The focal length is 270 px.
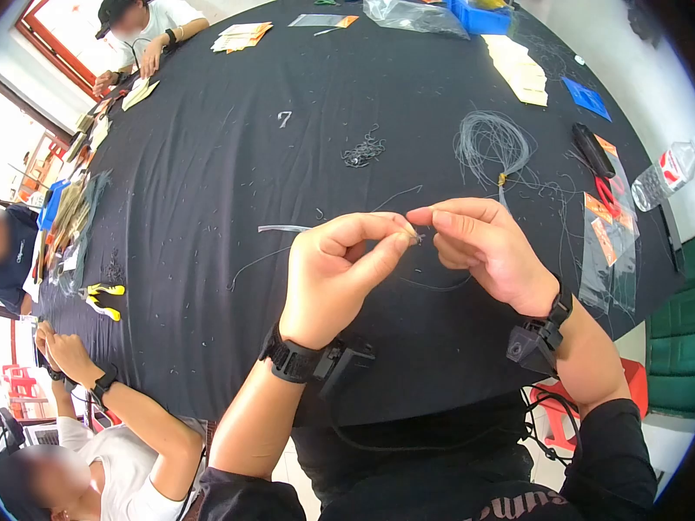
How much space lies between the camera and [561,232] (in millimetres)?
280

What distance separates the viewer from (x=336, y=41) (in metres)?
0.427

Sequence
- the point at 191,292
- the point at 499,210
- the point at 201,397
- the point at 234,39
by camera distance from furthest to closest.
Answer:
the point at 234,39 > the point at 191,292 > the point at 201,397 > the point at 499,210

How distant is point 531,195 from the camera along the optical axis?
11.65 inches

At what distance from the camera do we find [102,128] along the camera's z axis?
0.503 metres

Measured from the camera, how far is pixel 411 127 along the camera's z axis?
1.129 feet

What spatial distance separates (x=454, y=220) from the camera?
0.192 metres

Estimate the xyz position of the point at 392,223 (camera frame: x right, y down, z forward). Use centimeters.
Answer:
(3.4, -2.7, 19.5)

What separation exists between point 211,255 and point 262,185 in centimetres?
12.1

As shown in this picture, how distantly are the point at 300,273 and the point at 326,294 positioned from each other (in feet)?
0.079

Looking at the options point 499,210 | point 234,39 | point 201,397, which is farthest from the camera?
point 234,39

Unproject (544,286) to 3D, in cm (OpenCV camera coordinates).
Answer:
(17.6, 2.3, 18.7)

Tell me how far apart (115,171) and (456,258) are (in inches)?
28.74

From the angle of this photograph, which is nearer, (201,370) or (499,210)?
(499,210)

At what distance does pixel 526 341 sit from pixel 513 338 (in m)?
0.014

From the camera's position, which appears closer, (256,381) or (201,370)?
(256,381)

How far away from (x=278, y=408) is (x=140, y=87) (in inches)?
37.69

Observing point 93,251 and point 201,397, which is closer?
point 201,397

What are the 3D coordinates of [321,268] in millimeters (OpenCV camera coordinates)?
(-18, 6, 185)

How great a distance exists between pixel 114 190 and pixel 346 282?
1.978 ft

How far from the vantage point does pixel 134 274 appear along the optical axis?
0.347 m

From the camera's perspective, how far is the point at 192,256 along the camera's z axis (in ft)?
1.109

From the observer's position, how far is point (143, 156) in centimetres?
42.4
